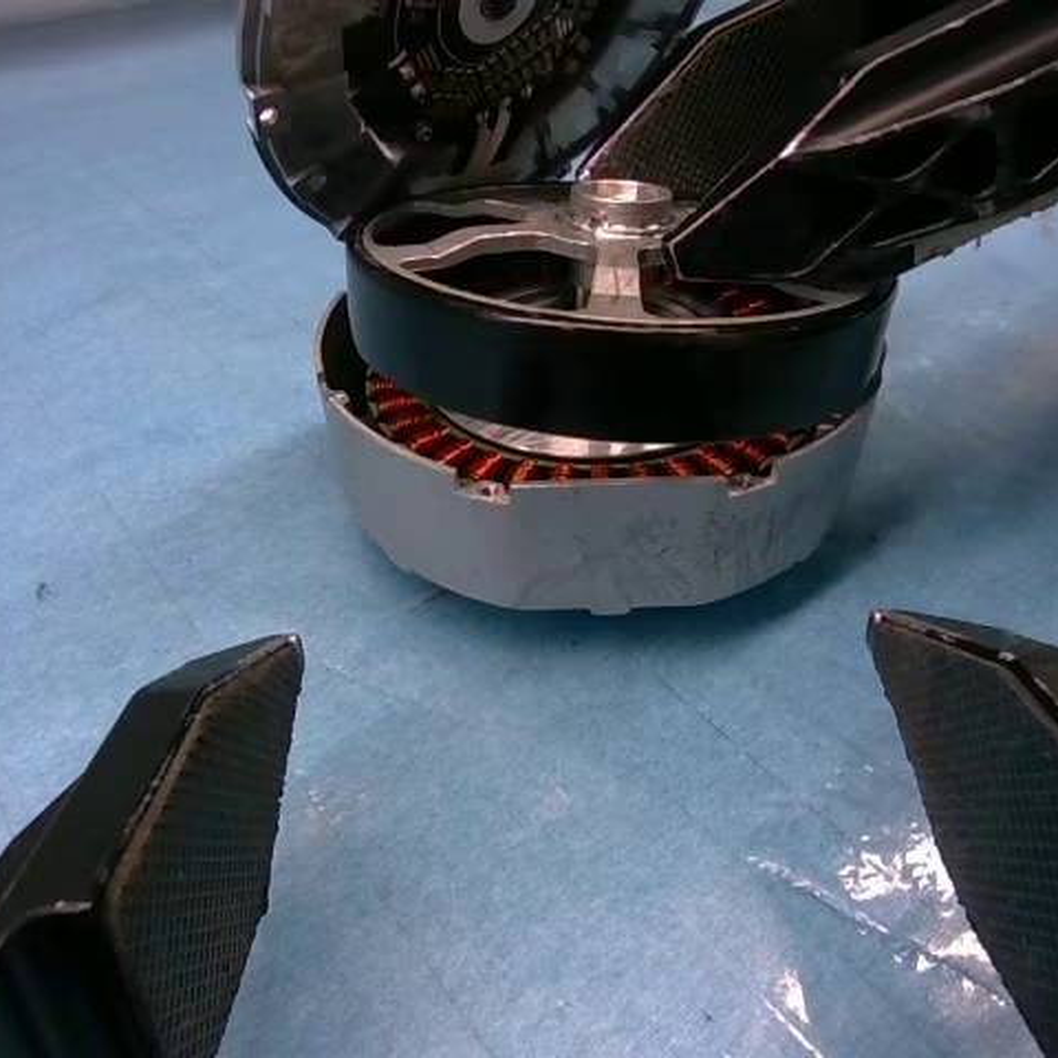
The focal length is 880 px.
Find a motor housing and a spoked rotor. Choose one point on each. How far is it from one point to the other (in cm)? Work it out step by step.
Motor housing: at (589, 532), depth ≈ 12.0 cm
Spoked rotor: at (613, 333), depth ≈ 10.4 cm
Offset in the image plane ≈ 2.4 cm
Depth offset = 12.0 − 10.4 = 1.6 cm
Distance = √(offset in the image plane² + depth offset²) = √(2.4² + 1.6²) = 2.9 cm
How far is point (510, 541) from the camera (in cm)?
12.1
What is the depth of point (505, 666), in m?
0.14
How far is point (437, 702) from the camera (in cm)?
13.1
